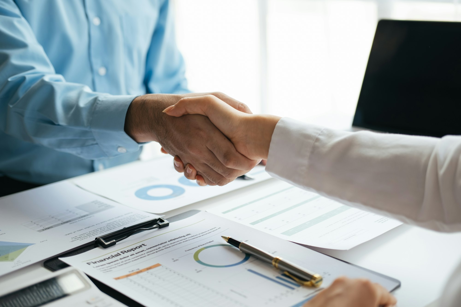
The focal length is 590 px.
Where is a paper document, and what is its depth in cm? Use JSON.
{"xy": [156, 185], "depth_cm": 94.3}
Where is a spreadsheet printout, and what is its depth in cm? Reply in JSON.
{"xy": [303, 217], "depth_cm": 80.0}
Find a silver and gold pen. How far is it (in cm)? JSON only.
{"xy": [279, 264], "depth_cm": 66.1}
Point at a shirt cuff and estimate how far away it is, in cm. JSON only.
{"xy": [291, 150], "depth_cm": 74.2}
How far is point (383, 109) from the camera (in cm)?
107.2
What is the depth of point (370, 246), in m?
0.74
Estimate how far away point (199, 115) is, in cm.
88.4
